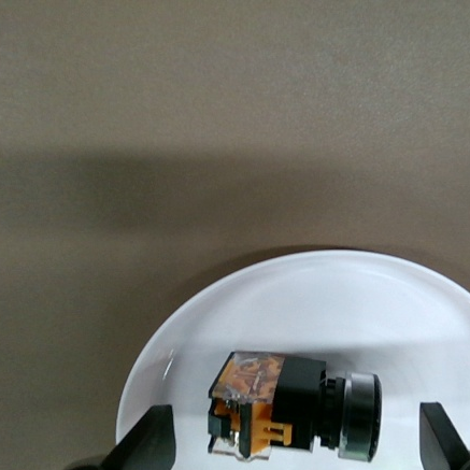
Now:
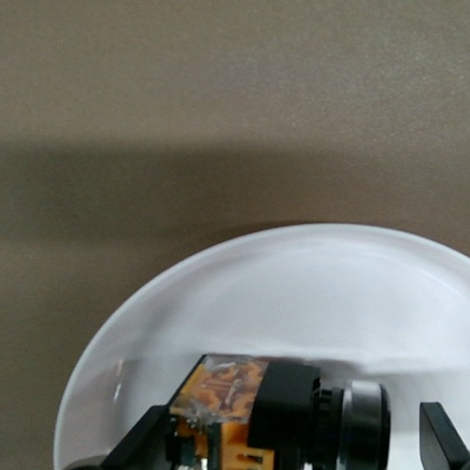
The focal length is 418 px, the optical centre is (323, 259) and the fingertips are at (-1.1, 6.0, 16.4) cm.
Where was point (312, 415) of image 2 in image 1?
[320, 398]
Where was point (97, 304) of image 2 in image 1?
[146, 313]
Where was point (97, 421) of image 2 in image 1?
[147, 402]
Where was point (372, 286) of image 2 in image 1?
[367, 295]
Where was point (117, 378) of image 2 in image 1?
[164, 371]
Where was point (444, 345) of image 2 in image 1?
[424, 341]
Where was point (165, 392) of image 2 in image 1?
[200, 382]
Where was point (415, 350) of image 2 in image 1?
[400, 344]
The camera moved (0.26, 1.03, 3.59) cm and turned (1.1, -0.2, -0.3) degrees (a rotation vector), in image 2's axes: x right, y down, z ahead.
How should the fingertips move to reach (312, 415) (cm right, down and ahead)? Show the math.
Same point in image 1: (320, 398)
Lens distortion: small
Corrected for the turn = (320, 398) rotated by (-1.1, 0.2, 0.3) degrees = (321, 407)
Shift in x = 321 - 312 = 9 px, too small to triangulate
Depth by eye ≈ 12.4 cm
Right of the camera = (x - centre x) * depth / focal length = (312 - 323) * 12.4 / 418 = -0.3 cm
Down from the camera = (y - centre y) * depth / focal length = (415 - 259) * 12.4 / 418 = 4.6 cm
From the fingertips = (right, down, depth) - fingertips = (-0.3, 4.6, 12.4) - (-1.1, 6.0, 16.4) = (0.8, -1.4, -4.0) cm
Would closing now pinch that exact spot? maybe
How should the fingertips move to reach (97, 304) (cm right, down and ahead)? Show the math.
Same point in image 1: (146, 313)
Lens distortion: small
Corrected for the turn = (146, 313) rotated by (-1.1, 0.2, 0.3) degrees = (147, 320)
Shift in x = 147 - 97 = 50 px
Pixels from centre = 147 - 323 = -176 px
Depth = (focal length * move right - pixels from centre * move ahead) / shift = (418 * 0.26 - (-176) * 3.59) / 50 = (108.68 - (-631.84)) / 50 = 740.52 / 50 = 14.8 cm
Right of the camera = (x - centre x) * depth / focal length = (97 - 323) * 14.8 / 418 = -8.0 cm
Down from the camera = (y - centre y) * depth / focal length = (304 - 259) * 14.8 / 418 = 1.6 cm
From the fingertips = (right, down, depth) - fingertips = (-8.0, 1.6, 14.8) - (-1.1, 6.0, 16.4) = (-6.9, -4.4, -1.6) cm
Would closing now pinch that exact spot? no
